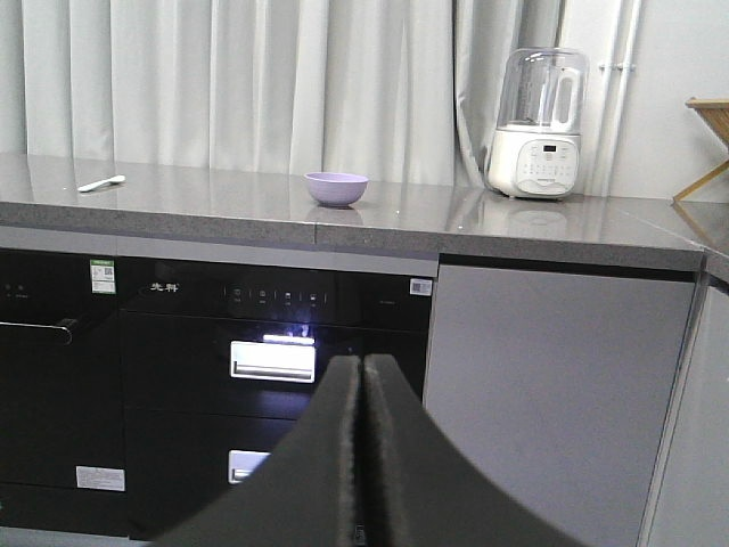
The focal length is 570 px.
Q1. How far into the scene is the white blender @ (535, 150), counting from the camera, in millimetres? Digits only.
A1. 1391

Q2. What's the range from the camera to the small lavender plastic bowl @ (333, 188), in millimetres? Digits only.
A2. 1135

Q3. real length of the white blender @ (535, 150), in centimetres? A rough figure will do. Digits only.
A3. 36

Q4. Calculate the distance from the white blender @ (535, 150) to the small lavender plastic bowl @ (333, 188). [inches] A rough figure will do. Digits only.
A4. 22

